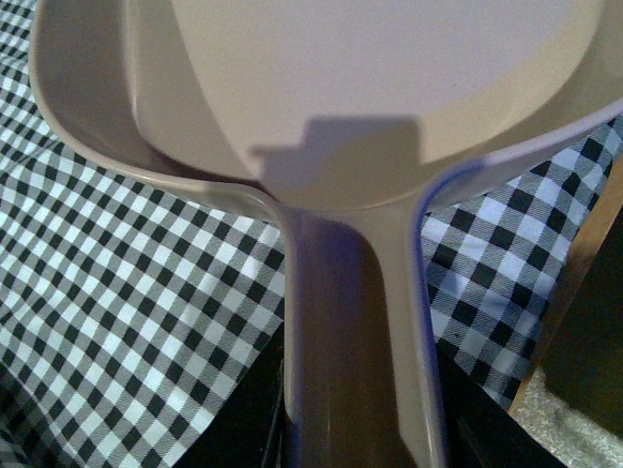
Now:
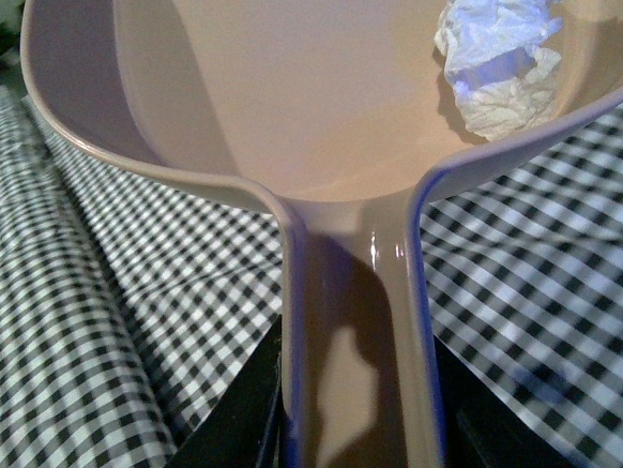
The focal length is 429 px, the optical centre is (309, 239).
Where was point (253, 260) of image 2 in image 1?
[25, 150]
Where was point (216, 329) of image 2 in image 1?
out of view
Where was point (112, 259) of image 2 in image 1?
out of view
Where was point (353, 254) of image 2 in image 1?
moved
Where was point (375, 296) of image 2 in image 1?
on the gripper
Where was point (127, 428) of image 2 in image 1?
out of view
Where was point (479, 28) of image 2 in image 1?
out of view
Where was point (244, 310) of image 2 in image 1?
[25, 207]
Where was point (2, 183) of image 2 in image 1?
out of view
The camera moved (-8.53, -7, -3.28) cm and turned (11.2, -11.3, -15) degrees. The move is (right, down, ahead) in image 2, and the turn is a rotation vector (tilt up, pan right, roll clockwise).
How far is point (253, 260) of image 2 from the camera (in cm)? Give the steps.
Same point in image 1: (25, 150)
Lens distortion: small
Without the rotation = (25, 150) rotated by (-11.2, 11.3, 15) degrees = (157, 188)
Parallax in x = 157 - 253 = -96 px
Pixels from centre = 157 - 309 = -152 px
Depth = (focal length · move right - pixels from centre · move ahead) / parallax = (429 · (-8.53) - (-152) · (-3.28)) / (-96) = (-3659.37 - 498.56) / (-96) = -4157.93 / (-96) = 43.3 cm
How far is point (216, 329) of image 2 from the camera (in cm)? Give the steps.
Same point in image 1: out of view, so can't triangulate
Depth ≈ 39.9 cm
